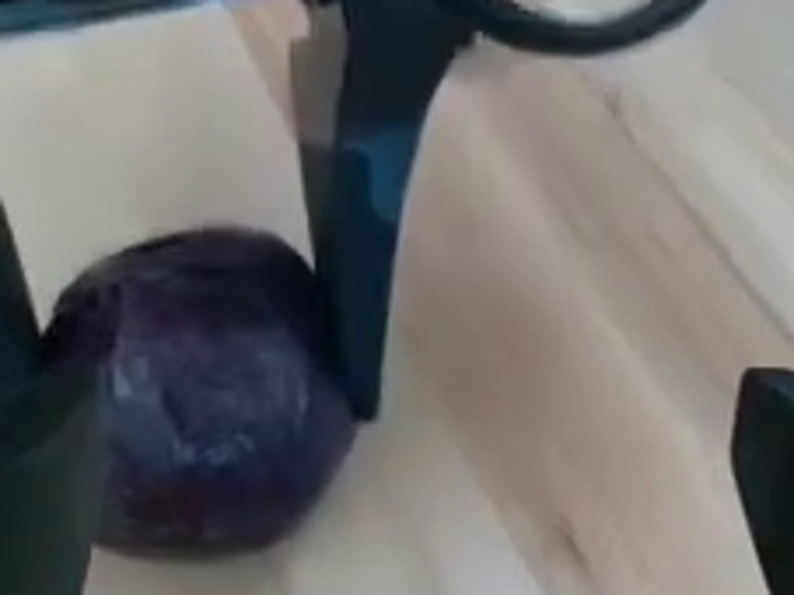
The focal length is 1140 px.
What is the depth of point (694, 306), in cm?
24.8
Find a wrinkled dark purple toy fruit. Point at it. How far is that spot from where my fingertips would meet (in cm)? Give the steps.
Where the fingertips would meet: pixel (426, 411), depth ~ 10.9 cm
Wrinkled dark purple toy fruit: pixel (194, 316), depth ~ 19.0 cm
Forward = object depth - fingertip depth = 19.0 - 10.9 = 8.1 cm
Right of the fingertips ~ -3.1 cm
Down from the fingertips ~ -0.2 cm
Straight-line distance = sqrt(forward**2 + right**2 + down**2) = sqrt(8.1**2 + (-3.1)**2 + (-0.2)**2) = 8.7 cm
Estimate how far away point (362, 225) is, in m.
0.190
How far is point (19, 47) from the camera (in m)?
0.313
